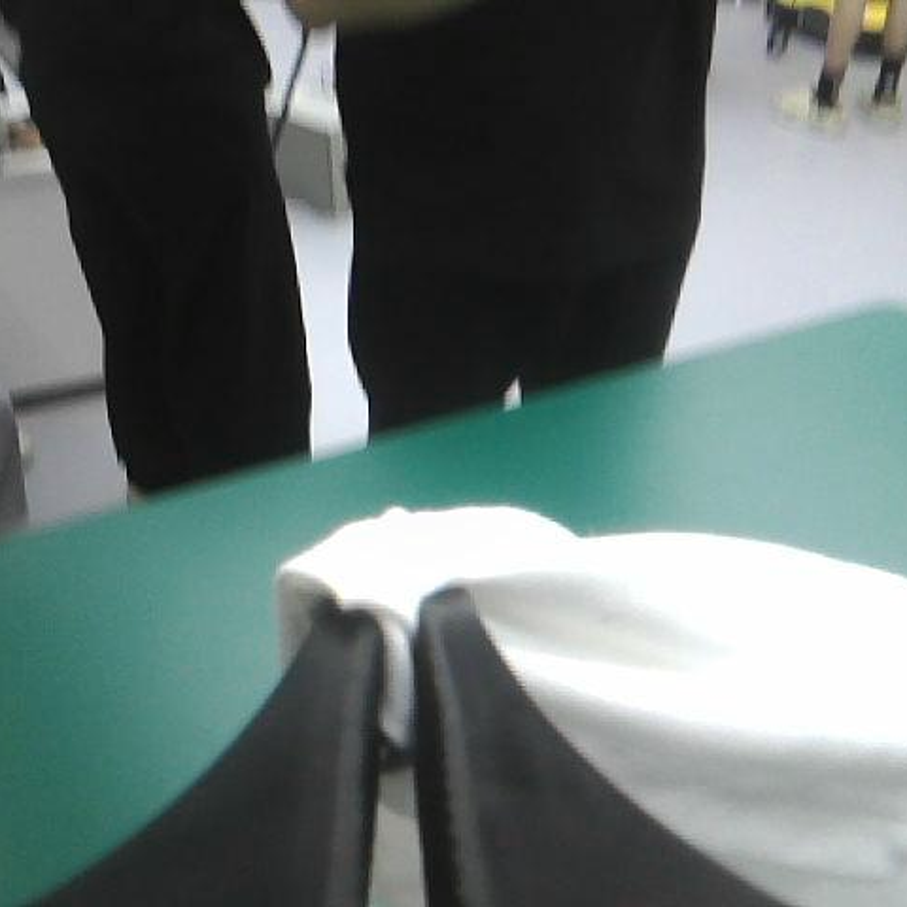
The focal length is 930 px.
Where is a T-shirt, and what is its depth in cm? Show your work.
Position in the image: (524, 133)
Edges: (348, 136), (703, 136)
Size in pixels = 703 − 348 = 355 px
Real size ≈ 33.8 cm
Distance from the camera = focal length × real size / size in pixels = 930 × 33.8 / 355 = 88.5 cm
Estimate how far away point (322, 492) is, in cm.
77.6
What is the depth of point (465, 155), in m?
0.839
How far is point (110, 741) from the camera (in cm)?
60.4
